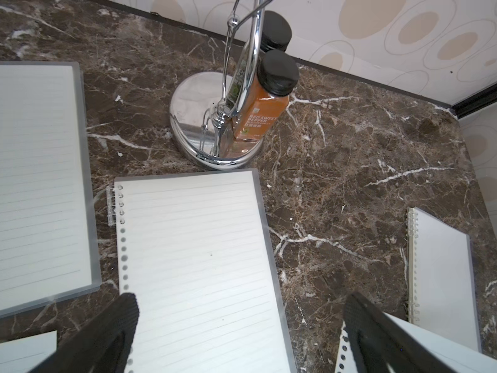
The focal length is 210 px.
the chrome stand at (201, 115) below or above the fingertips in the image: Above.
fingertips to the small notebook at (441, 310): 44.7 cm.
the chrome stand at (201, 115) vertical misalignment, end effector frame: Up by 3.9 cm.
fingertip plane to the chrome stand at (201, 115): 23.6 cm.
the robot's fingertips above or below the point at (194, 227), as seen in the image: Below.
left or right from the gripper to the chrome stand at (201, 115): Left.
